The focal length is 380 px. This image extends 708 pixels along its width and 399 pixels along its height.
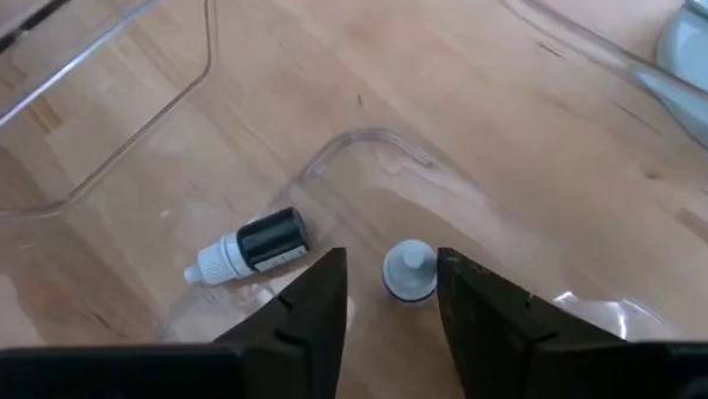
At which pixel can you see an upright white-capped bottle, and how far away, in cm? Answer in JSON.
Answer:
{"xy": [411, 270], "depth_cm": 11.4}

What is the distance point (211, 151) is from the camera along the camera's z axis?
18.3 cm

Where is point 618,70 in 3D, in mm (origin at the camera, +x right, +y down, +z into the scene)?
(125, -61, 178)

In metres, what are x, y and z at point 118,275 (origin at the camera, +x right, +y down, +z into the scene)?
(-0.102, 0.033, 0.167)

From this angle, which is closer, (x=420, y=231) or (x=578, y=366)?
(x=578, y=366)

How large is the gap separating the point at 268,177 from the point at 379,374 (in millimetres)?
96

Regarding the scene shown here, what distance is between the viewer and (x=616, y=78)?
0.176 m

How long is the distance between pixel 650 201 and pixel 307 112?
0.509 ft

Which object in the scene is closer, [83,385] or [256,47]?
[83,385]

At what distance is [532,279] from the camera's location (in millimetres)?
151

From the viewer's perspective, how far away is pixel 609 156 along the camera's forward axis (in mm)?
164

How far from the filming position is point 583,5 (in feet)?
0.628

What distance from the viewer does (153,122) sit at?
192mm

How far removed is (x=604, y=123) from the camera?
0.556ft

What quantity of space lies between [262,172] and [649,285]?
166mm

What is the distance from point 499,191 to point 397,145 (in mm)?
49

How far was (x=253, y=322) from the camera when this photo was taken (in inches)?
2.56
